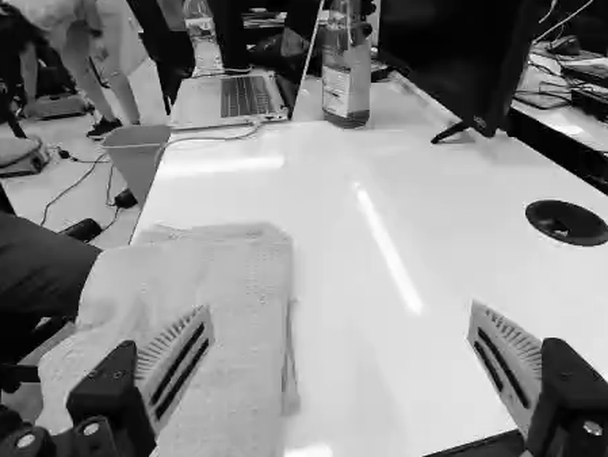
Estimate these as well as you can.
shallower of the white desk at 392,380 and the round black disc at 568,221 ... the white desk
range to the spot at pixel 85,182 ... 214.0 cm
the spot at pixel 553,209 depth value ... 37.0 cm
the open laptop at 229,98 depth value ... 71.6 cm
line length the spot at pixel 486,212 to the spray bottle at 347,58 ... 34.0 cm
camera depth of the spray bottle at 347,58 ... 53.8 cm
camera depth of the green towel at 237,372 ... 22.8 cm
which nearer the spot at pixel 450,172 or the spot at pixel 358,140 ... the spot at pixel 450,172
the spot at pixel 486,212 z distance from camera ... 37.7 cm
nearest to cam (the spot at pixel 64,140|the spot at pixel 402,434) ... the spot at pixel 402,434
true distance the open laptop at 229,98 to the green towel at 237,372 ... 62.5 cm
